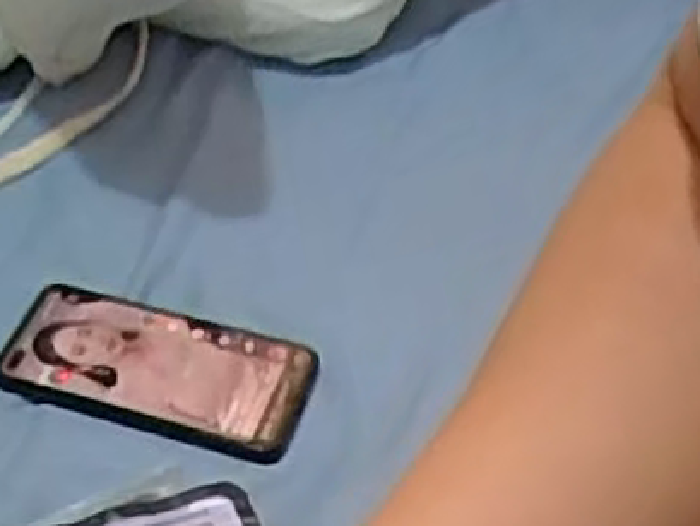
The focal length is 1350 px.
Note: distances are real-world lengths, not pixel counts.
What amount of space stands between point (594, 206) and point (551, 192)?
431 mm

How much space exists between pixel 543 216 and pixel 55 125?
29.5cm

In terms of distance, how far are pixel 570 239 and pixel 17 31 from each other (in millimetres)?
530

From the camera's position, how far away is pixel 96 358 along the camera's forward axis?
0.656m

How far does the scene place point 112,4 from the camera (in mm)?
703

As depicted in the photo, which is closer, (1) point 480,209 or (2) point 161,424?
(2) point 161,424

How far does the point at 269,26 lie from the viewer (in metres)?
0.855

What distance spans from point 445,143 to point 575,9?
18.8cm

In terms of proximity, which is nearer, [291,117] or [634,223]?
[634,223]

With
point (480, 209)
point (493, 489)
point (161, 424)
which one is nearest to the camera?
point (493, 489)

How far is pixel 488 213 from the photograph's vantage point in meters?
0.778

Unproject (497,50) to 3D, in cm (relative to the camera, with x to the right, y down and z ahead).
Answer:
(9.5, -14.0, 93.5)

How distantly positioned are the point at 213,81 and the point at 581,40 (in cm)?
25.3

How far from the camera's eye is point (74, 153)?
79.1cm

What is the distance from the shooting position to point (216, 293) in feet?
2.274

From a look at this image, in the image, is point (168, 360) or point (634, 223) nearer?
point (634, 223)

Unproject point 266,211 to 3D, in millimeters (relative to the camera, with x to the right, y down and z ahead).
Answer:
(-48, -29, 764)

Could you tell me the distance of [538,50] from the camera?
0.936 metres

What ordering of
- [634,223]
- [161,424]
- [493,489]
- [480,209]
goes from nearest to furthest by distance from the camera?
1. [493,489]
2. [634,223]
3. [161,424]
4. [480,209]

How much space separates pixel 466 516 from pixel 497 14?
26.88 inches

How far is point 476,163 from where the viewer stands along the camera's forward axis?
0.831 metres

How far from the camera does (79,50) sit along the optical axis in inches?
32.58

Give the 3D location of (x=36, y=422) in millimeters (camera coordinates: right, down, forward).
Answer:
(-151, 76, 634)
